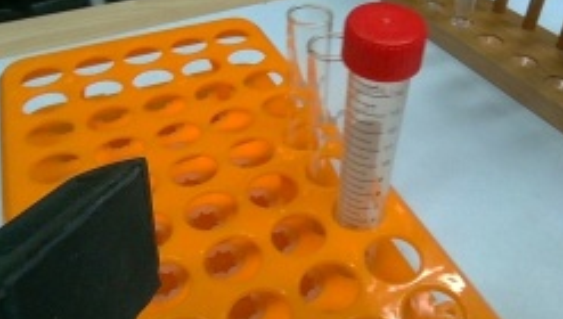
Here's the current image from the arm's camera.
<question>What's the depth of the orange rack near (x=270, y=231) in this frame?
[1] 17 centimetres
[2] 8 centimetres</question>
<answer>[1] 17 centimetres</answer>
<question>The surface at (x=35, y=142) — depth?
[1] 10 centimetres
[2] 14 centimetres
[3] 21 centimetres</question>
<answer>[3] 21 centimetres</answer>
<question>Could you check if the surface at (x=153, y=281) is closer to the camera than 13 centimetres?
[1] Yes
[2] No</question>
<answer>[1] Yes</answer>
